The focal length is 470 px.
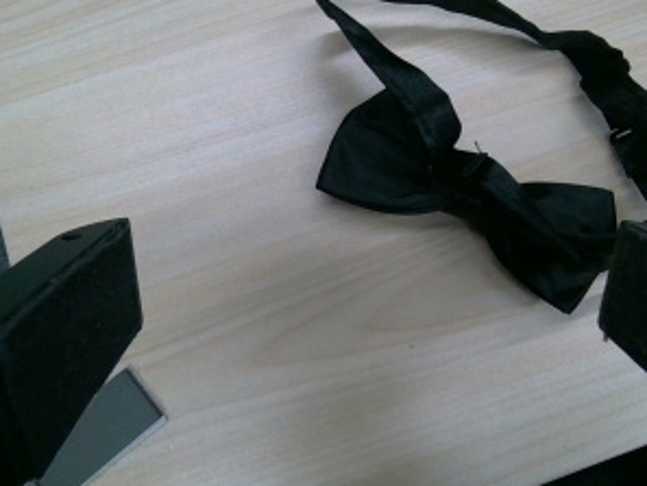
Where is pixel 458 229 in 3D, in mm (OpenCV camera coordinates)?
(49, -5, 170)

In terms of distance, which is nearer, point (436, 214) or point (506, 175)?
point (506, 175)

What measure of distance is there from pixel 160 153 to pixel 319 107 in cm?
6.1

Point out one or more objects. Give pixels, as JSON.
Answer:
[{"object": "bow tie", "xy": [484, 192]}]

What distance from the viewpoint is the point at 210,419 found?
0.539ft

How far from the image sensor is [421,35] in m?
0.179

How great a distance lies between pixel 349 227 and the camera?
0.171 m

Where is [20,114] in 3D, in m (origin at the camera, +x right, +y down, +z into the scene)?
(-0.113, -0.048, 0.179)

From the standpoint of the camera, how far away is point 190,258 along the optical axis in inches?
6.73

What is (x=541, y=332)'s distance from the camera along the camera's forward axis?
0.542ft

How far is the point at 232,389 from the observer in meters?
0.165

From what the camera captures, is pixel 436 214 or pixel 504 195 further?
pixel 436 214

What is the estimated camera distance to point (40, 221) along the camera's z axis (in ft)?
0.571

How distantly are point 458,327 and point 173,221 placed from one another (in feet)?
0.358

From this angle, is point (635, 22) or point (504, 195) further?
point (635, 22)

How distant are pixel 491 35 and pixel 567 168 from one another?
59 millimetres

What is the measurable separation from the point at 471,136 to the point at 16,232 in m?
0.171

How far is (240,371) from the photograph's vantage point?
166mm
